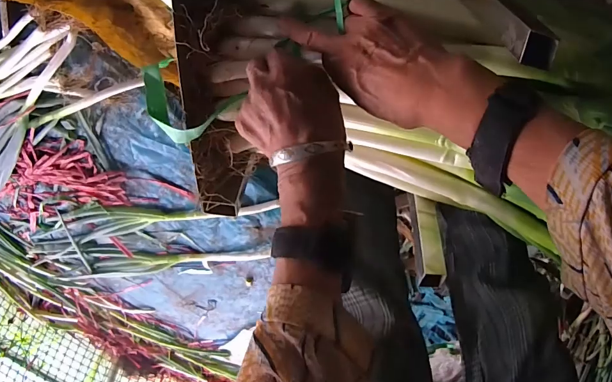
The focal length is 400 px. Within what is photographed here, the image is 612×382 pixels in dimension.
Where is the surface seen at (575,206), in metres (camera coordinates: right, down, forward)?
(0.133, 0.009, 0.162)

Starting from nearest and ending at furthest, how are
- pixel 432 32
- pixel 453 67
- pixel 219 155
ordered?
pixel 453 67
pixel 432 32
pixel 219 155

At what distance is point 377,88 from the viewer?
0.269 meters

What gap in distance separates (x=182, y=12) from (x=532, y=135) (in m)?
0.271

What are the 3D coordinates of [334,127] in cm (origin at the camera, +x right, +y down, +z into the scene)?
(2.2, -4.9, 30.2)

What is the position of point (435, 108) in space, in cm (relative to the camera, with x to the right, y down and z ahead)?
(8.3, -5.2, 23.7)

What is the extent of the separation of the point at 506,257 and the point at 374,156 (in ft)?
0.834

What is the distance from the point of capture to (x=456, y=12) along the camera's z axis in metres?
0.295

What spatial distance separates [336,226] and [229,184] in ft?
0.608

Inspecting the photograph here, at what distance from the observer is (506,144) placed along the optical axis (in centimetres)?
19.6

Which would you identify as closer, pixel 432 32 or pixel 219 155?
pixel 432 32

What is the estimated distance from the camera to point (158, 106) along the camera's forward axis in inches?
14.01

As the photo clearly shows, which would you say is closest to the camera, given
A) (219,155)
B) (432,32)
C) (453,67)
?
(453,67)

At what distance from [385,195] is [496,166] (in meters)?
0.474

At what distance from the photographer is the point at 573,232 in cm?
16.7

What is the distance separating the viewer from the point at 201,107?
1.180ft

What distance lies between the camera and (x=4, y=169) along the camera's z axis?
0.847 m

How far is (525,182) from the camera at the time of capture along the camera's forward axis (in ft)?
0.636

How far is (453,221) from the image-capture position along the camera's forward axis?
0.596m

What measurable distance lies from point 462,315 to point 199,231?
0.708m

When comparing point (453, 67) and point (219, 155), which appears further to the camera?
point (219, 155)

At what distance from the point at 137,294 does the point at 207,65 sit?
3.842 ft
